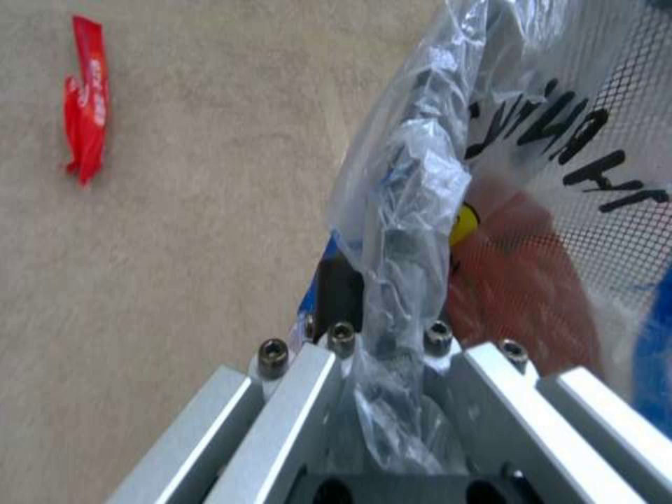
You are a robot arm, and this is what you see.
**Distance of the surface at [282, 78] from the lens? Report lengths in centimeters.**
67.1cm

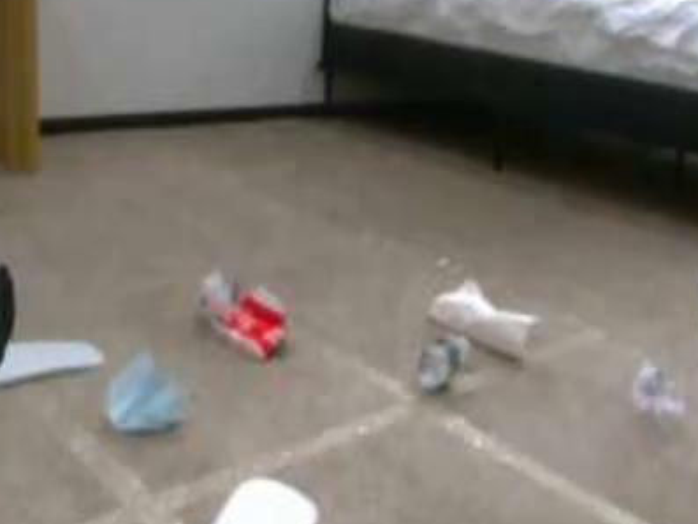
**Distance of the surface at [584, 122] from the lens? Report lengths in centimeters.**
306.6cm

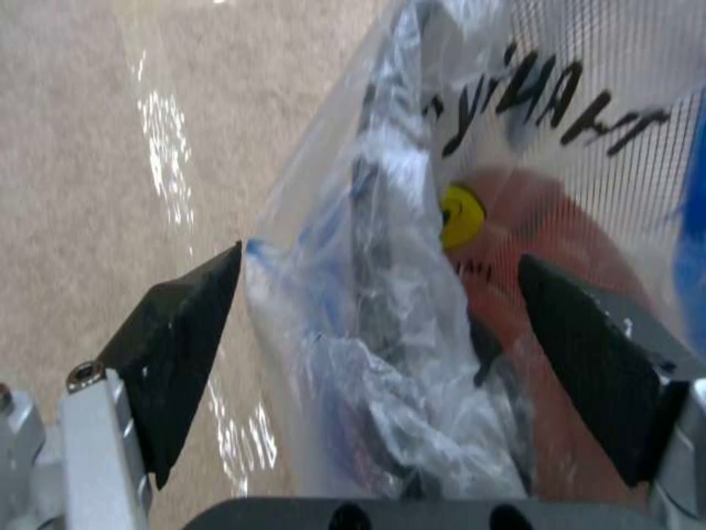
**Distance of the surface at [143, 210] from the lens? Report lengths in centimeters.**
35.3cm

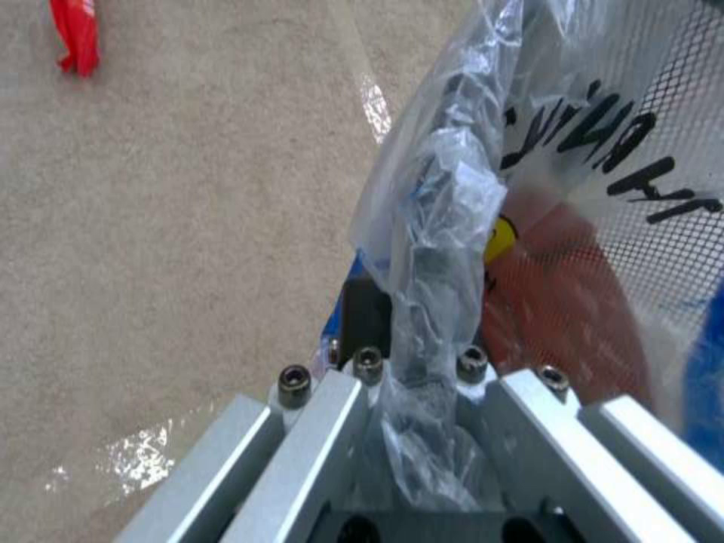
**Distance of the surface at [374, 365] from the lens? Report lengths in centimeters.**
9.7cm

